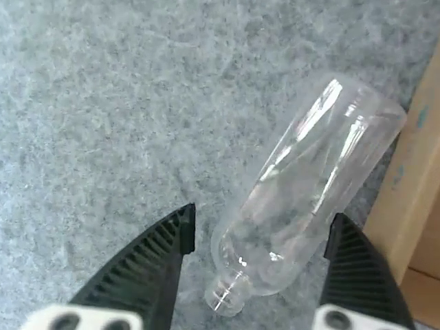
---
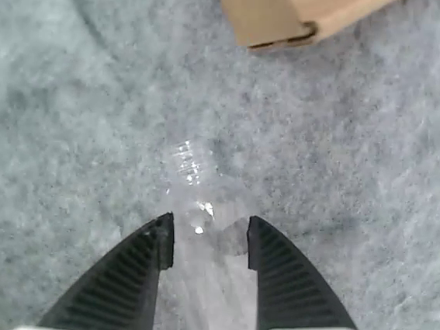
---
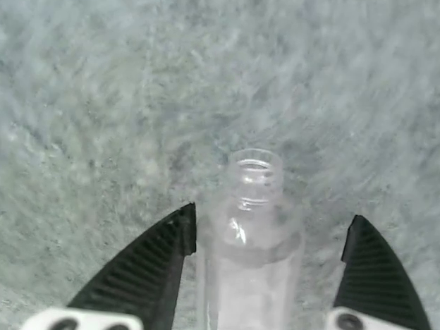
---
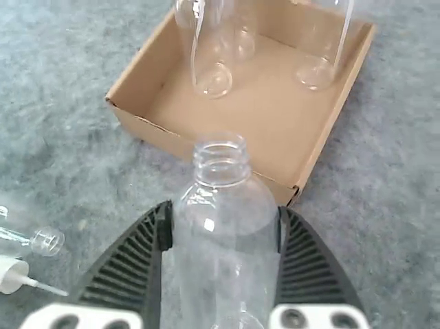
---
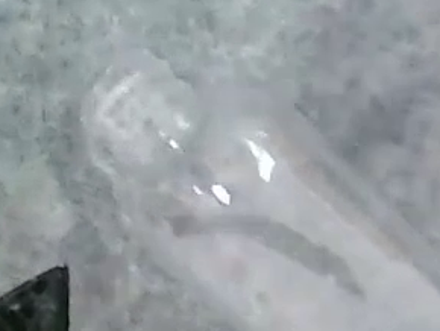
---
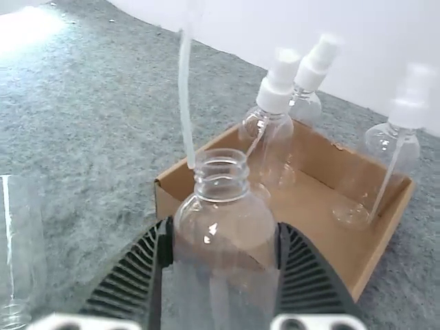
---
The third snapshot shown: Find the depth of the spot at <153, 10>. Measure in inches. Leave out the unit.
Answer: 4.7
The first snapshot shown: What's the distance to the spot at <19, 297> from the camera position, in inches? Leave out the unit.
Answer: 8.4
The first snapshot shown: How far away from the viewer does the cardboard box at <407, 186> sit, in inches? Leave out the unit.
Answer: 4.1
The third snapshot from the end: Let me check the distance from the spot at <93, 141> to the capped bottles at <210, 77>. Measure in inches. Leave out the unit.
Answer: 4.8
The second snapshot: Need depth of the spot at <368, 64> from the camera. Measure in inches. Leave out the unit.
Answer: 6.4
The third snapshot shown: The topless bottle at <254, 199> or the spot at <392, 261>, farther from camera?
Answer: topless bottle at <254, 199>
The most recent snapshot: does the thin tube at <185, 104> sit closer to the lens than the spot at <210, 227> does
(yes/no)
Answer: No.
